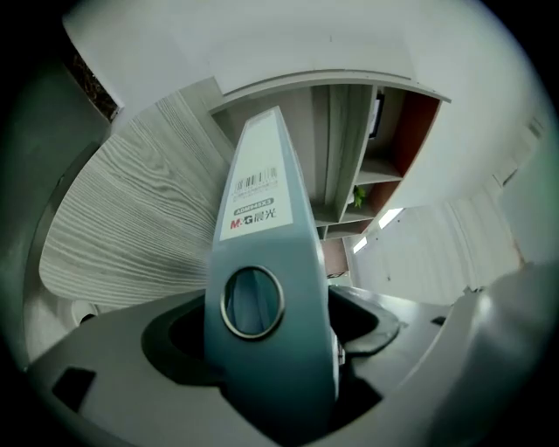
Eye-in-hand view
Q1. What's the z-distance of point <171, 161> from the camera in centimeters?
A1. 13.4 cm

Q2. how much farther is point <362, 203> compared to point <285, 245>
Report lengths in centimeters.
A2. 60.9 cm

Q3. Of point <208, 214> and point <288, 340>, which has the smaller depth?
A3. point <288, 340>

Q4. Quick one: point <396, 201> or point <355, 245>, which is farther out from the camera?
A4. point <355, 245>

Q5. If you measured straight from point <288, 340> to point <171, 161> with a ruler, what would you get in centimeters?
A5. 21.6 cm

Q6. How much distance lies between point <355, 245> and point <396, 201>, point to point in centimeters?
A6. 391.8 cm

